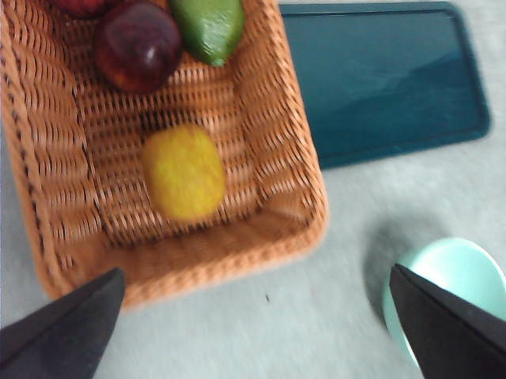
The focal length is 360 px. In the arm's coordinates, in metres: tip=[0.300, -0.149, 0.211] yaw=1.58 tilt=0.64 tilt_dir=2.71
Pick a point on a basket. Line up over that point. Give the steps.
Basket: pixel (277, 158)
Going straight down, the gripper lands at: (206, 272)
Gap right in the picture ≈ 0.058 m
Gap up in the picture ≈ 0.089 m
Picture right, in the arm's axes = (cos(yaw), sin(yaw)) = (cos(1.58), sin(1.58)) = (-0.009, 1.000)
Picture up, in the arm's axes = (-sin(yaw), cos(yaw)) = (-1.000, -0.009)
Move = gap right × picture right + gap up × picture up = 0.058 × (-0.009, 1.000) + 0.089 × (-1.000, -0.009) = (-0.090, 0.057) m
Goal = tip + move = (0.300, -0.149) + (-0.090, 0.057) = (0.210, -0.092) m
Length of the move = √((-0.090)² + 0.057²) = 0.107 m
Already lined up (within 0.02 m)? 0.107 ≥ 0.02, so no
